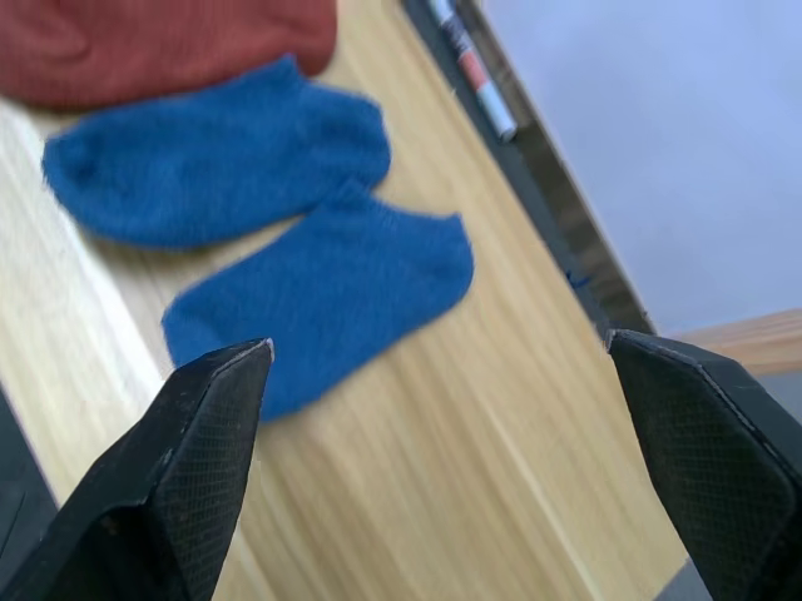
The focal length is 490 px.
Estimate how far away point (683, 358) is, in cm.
7.8
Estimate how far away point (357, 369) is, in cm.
24.5
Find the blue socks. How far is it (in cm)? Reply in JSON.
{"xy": [275, 213], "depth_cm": 25.1}
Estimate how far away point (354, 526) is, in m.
0.226
